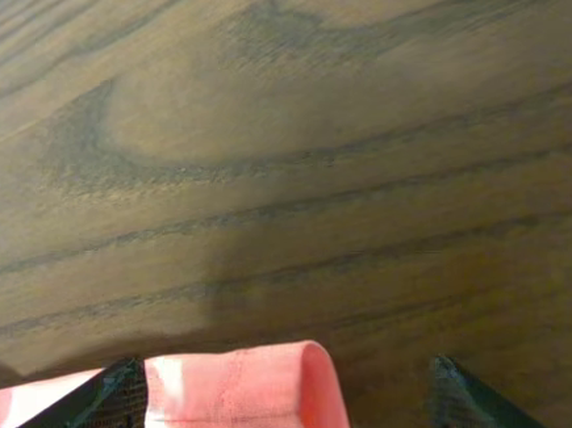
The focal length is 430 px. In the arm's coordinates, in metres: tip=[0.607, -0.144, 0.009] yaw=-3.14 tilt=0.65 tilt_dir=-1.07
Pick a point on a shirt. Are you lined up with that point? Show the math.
Shirt: at (251, 393)
Spot straight below the gripper: (288, 388)
Gap right in the image ~ -0.009 m
Gap up in the image ~ -0.001 m
Image right, in the arm's axes = (cos(yaw), sin(yaw)) = (cos(-3.14), sin(-3.14)) = (-1.000, -0.002)
Image up, in the arm's axes = (-sin(yaw), cos(yaw)) = (0.002, -1.000)
Move = gap right * image right + gap up * image up = -0.009 * (-1.000, -0.002) + (-0.001) * (0.002, -1.000) = (0.009, 0.001) m
New position = tip + move = (0.607, -0.144) + (0.009, 0.001) = (0.616, -0.143) m
Distance to move = sqrt(0.009**2 + 0.001**2) = 0.009 m
Lined up (within 0.02 m)? 0.009 < 0.02, so yes
